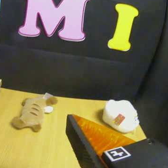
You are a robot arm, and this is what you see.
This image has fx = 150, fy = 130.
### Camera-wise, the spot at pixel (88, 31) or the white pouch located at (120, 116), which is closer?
Between the spot at pixel (88, 31) and the white pouch located at (120, 116), the one closer to the camera is the white pouch located at (120, 116).

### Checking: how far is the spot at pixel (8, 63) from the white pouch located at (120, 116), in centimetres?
The spot at pixel (8, 63) and the white pouch located at (120, 116) sit about 65.3 centimetres from each other.

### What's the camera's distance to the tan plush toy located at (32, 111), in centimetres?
The distance between the lens and the tan plush toy located at (32, 111) is 58.5 centimetres.

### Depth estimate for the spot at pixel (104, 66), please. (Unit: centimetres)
The distance from the camera to the spot at pixel (104, 66) is 91.7 centimetres.

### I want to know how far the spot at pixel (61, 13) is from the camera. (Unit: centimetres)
The spot at pixel (61, 13) is at a depth of 70.9 centimetres.

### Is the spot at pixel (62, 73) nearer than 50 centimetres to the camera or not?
no

